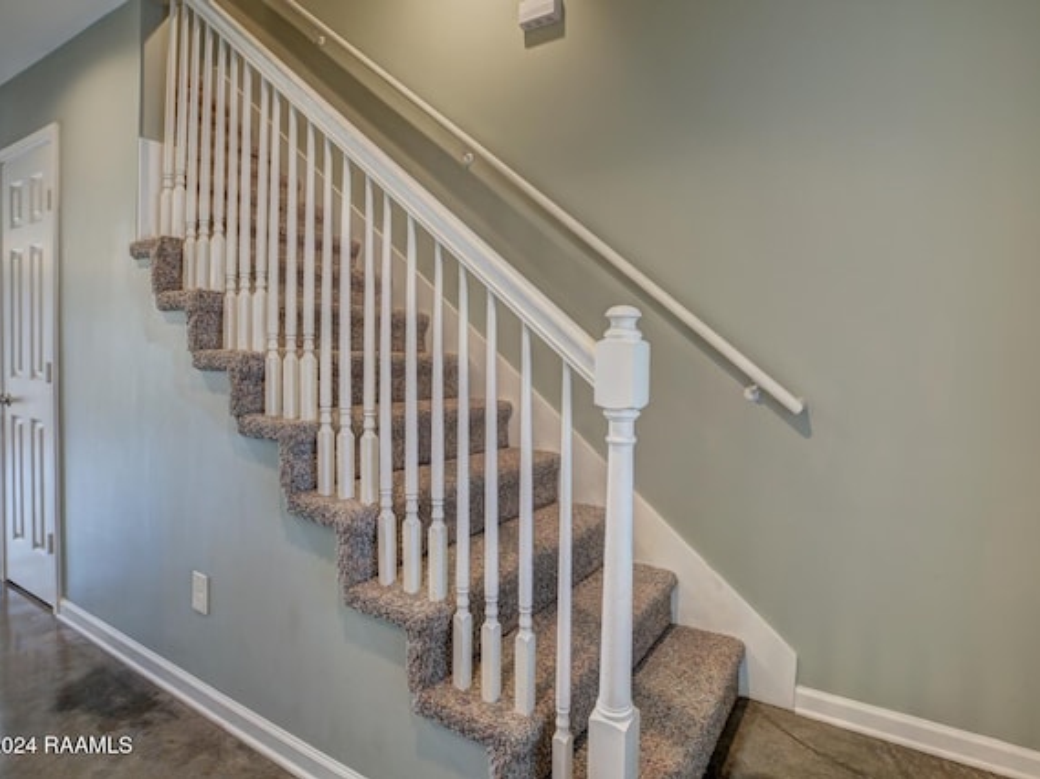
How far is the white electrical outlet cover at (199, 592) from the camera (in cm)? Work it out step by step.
Endpoints: (200, 571), (199, 614)
True span ≈ 14.3 cm
Span in the image = sqrt((200 - 199)^2 + (614 - 571)^2) = 43 px
Focal length ≈ 580 px
Depth = focal length * true span / span in the image = 580 * 14.3 / 43 = 192.9 cm
